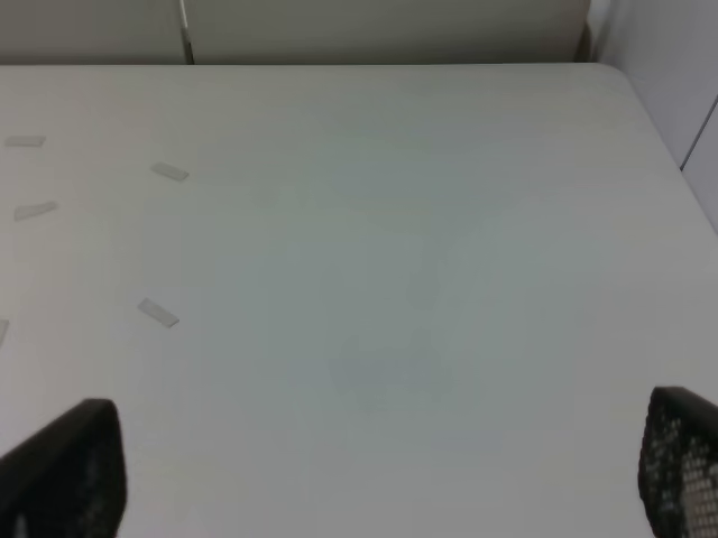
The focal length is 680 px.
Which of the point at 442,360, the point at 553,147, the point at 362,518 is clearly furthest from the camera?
the point at 553,147

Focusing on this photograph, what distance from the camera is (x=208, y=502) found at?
367 mm

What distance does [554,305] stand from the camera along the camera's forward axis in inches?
18.64

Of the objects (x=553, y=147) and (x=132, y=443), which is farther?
(x=553, y=147)

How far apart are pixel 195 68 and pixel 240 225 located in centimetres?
23.7

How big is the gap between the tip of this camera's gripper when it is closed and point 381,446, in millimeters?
281

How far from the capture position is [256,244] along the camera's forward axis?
509mm

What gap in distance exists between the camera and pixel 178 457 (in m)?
0.386

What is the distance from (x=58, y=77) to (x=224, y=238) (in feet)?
0.937

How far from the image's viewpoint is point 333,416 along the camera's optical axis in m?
0.406

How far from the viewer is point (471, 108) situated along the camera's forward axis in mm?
644

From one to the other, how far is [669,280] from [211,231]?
13.25 inches

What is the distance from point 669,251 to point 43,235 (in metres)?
0.465

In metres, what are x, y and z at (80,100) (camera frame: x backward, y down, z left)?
(-0.635, -0.157, 0.259)

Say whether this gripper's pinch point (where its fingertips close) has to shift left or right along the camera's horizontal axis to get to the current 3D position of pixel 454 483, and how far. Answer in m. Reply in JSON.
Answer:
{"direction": "right", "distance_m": 0.049}

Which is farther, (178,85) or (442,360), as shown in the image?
(178,85)

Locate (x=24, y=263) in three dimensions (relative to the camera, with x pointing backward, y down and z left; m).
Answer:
(-0.490, -0.004, 0.239)

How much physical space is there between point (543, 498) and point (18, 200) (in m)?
0.438

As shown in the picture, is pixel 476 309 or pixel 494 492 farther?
pixel 476 309

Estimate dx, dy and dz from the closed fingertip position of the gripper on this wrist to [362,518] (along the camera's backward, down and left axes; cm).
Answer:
(-24.2, 10.1, 0.2)

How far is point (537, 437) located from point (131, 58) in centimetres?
54.6

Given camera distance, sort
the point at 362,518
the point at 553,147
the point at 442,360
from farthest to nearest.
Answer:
the point at 553,147 → the point at 442,360 → the point at 362,518

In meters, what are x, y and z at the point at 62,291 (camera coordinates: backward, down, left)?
(-0.473, 0.015, 0.205)

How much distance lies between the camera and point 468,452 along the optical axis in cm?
39.1

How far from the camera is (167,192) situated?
54.7 centimetres

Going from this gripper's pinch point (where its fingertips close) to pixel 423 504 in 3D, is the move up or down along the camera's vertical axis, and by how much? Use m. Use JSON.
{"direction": "down", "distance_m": 0.096}

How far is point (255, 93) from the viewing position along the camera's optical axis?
65.2cm
